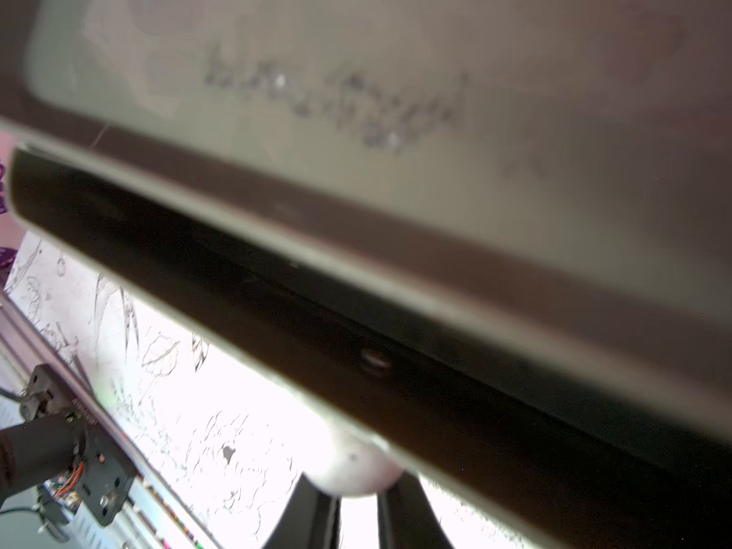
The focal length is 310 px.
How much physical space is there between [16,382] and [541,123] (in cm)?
64.7

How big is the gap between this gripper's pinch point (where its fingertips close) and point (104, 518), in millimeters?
418

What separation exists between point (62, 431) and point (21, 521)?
0.136 meters

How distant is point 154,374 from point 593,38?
417mm

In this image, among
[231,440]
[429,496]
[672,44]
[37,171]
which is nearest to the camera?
[672,44]

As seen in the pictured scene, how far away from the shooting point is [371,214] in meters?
0.043

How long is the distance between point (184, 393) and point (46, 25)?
1.072 ft

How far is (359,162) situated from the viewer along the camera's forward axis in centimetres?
4.4

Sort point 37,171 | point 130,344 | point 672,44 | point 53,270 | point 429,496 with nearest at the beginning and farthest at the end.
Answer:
point 672,44 → point 37,171 → point 429,496 → point 130,344 → point 53,270

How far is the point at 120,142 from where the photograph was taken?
58mm

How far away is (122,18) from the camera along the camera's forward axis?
6.0 centimetres

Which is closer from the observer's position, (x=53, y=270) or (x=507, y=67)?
(x=507, y=67)

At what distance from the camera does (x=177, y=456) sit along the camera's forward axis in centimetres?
32.0

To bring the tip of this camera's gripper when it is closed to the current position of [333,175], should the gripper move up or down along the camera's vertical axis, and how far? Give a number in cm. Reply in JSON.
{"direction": "up", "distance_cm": 6.2}

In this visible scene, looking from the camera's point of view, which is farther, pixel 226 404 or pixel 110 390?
pixel 110 390

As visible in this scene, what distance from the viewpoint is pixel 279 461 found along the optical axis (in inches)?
11.04

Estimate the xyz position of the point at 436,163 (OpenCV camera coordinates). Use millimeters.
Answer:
(9, -14, 40)

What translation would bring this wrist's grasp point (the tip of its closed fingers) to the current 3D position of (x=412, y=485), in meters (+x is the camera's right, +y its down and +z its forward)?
(0.012, -0.004, -0.025)

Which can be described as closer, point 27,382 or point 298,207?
point 298,207

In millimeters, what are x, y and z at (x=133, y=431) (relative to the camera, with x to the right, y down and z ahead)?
(-262, 164, 342)

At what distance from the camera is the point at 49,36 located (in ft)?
0.219

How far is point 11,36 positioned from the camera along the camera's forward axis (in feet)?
0.217

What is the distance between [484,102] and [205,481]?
38.4 centimetres

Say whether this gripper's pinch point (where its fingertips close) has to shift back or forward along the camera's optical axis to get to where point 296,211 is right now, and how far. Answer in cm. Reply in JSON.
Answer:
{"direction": "back", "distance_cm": 5.0}

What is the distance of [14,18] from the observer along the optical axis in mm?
66

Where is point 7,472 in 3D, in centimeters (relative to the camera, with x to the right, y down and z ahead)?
(-34.4, 17.8, 28.9)

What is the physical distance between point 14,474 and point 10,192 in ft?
1.309
